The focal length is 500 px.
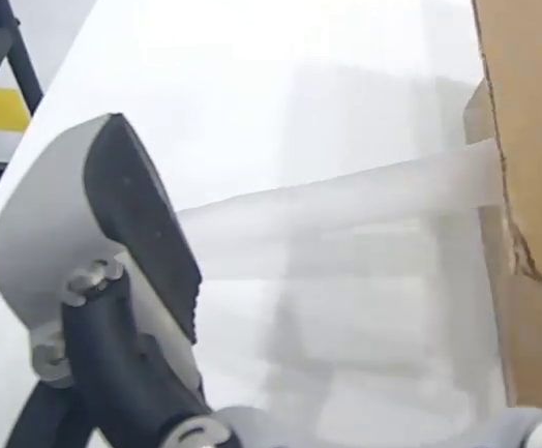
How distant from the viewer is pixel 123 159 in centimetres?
11.0

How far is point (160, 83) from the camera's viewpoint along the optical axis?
36.2 centimetres

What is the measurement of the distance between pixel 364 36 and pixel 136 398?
38.7 centimetres

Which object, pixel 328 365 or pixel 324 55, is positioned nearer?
pixel 328 365

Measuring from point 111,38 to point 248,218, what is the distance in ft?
0.582

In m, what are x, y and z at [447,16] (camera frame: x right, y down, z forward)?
(0.165, -0.197, 0.428)

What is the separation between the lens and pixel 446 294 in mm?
310

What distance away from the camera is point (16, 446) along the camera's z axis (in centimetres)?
9.2

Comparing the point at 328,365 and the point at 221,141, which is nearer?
the point at 328,365

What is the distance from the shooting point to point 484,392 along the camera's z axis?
0.285 m

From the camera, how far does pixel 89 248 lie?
0.096 m

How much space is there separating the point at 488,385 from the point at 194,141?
0.782 ft

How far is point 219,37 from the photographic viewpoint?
1.268 ft

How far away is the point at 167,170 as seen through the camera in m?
0.332

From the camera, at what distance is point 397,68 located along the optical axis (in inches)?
15.41

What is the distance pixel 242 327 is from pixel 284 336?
24mm

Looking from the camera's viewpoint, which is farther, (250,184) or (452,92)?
(452,92)

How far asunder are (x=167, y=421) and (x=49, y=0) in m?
1.338

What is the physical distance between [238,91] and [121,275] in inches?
11.54

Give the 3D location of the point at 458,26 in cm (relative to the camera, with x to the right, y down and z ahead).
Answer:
(17.4, -18.5, 42.3)

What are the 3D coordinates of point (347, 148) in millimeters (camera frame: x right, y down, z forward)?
(54, -53, 352)
